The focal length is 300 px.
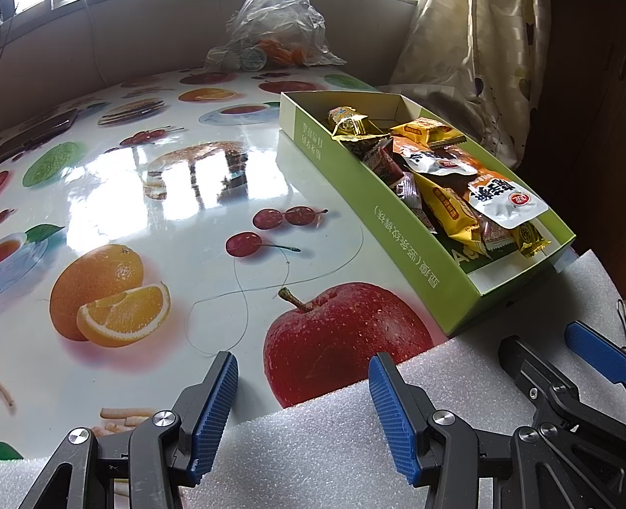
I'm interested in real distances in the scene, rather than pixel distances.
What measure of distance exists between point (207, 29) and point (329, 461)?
699 millimetres

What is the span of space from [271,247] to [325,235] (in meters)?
0.034

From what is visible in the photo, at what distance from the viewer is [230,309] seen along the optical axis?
14.2 centimetres

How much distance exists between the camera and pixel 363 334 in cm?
14.1

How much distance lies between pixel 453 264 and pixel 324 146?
131 mm

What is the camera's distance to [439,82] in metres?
0.638

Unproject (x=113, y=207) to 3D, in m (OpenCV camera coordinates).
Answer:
(-0.143, -0.037, 0.184)

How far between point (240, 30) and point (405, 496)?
0.605 meters

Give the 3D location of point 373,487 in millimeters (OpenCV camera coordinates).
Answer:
(24, 87, 88)

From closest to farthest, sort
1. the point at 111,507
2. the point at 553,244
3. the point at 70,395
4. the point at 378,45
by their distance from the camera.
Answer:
the point at 111,507, the point at 70,395, the point at 553,244, the point at 378,45

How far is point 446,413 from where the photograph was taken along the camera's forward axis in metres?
0.072

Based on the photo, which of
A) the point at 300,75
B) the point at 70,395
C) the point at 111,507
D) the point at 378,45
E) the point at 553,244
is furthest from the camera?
the point at 378,45

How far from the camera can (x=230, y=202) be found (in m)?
0.195

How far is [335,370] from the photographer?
0.418 feet

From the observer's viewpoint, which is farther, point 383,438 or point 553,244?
point 553,244

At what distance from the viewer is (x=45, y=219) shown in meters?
0.170

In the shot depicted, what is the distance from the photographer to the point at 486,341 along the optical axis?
13.9 cm

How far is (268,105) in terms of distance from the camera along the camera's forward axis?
33.2 centimetres

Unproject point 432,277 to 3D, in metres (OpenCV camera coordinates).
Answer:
(0.061, 0.011, 0.146)

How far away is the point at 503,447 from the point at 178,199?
219 millimetres

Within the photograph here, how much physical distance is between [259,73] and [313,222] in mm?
409

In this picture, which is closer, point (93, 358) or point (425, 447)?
point (425, 447)

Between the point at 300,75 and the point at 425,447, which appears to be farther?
the point at 300,75
